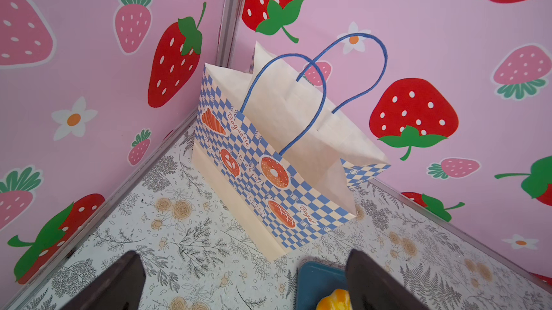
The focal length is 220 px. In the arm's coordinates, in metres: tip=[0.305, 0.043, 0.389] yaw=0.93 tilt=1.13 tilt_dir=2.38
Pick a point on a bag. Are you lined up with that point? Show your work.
Bag: at (281, 180)
Spot straight below the gripper: (199, 296)
Error right in the image ≈ 0.078 m
Error up in the image ≈ 0.108 m
Image right, in the arm's axes = (cos(yaw), sin(yaw)) = (cos(0.93), sin(0.93)) = (0.598, 0.802)
Image up, in the arm's axes = (-sin(yaw), cos(yaw)) = (-0.802, 0.598)
Move = error right × image right + error up × image up = 0.078 × (0.598, 0.802) + 0.108 × (-0.802, 0.598) = (-0.040, 0.127) m
Goal = tip + move = (0.305, 0.043) + (-0.040, 0.127) = (0.265, 0.170) m
Length of the move = √((-0.040)² + 0.127²) = 0.133 m
Lined up (within 0.02 m)? 0.133 ≥ 0.02, so no
